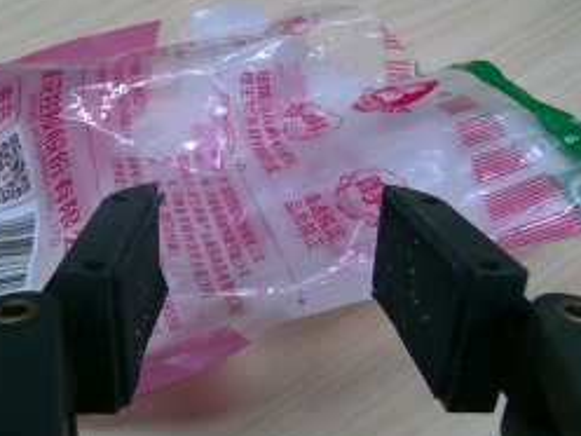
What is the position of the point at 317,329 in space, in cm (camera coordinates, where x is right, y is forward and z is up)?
(0.8, 16.1, -3.5)

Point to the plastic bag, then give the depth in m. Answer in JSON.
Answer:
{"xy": [256, 165], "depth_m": 0.155}

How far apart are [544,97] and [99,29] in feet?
0.654

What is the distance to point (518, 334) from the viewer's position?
0.077m

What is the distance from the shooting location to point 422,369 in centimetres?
9.2

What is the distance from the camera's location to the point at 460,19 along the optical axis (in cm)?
24.8

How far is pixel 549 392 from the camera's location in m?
0.066

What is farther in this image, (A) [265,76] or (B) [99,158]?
(A) [265,76]

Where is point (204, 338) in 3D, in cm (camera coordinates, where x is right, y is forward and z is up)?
(-2.3, 13.2, -3.2)

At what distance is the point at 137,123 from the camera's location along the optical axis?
0.490ft

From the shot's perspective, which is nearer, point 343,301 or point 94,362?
point 94,362

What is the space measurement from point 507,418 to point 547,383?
0.044 ft

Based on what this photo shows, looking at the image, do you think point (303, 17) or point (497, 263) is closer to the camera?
point (497, 263)

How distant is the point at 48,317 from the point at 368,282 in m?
0.083

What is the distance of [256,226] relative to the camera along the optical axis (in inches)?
5.57

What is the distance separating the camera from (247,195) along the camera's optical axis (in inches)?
5.82

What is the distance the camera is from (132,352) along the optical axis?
7.9 cm

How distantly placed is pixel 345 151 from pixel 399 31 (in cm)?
11.4
